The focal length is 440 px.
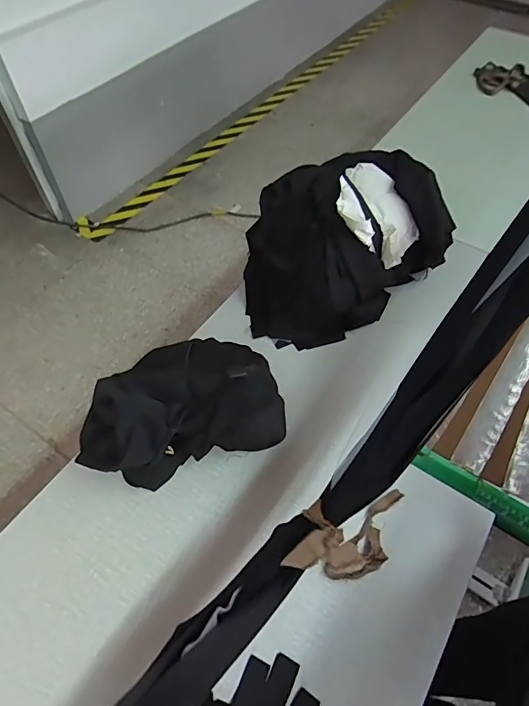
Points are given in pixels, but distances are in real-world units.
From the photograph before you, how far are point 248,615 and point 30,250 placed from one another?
2040 millimetres

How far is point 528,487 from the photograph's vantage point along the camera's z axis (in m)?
0.683

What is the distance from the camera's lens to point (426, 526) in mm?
663

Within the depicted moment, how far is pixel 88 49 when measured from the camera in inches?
57.20

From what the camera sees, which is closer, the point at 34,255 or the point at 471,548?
the point at 471,548

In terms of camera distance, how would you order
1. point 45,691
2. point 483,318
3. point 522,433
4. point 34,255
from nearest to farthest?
point 483,318 < point 45,691 < point 522,433 < point 34,255

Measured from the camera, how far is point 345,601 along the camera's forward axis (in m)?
0.607

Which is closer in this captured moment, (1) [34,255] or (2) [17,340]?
(2) [17,340]

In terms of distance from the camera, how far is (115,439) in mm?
631

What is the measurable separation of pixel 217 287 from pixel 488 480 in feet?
4.569

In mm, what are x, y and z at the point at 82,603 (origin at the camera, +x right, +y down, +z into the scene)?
(-250, 345, 602)

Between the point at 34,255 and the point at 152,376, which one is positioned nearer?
the point at 152,376

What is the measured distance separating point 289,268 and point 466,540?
0.531 metres

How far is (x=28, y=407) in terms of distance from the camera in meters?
1.576

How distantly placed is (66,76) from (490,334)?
1.730 meters

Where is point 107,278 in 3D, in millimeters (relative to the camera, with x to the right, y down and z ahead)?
(-707, -334, 1978)

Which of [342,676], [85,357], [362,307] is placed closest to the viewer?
[342,676]

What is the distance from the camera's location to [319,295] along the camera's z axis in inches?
32.62

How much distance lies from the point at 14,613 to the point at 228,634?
357 millimetres

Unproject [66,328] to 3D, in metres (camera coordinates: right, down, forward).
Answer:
(-0.803, -0.100, 1.778)

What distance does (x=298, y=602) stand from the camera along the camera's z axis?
59.1 cm

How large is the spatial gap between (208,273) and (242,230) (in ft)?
0.925

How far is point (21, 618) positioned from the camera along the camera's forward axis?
59.1 centimetres
